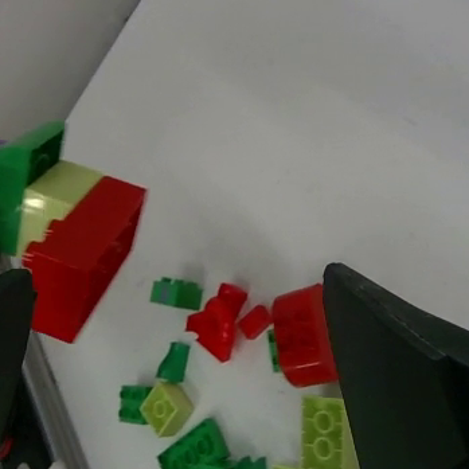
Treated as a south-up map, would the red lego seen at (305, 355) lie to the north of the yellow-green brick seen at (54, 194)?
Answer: yes
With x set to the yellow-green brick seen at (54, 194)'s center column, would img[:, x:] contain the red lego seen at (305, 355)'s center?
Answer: yes
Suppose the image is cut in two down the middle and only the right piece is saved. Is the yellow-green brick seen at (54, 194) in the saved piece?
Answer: no
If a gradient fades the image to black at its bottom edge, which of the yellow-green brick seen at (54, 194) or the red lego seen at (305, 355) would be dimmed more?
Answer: the red lego
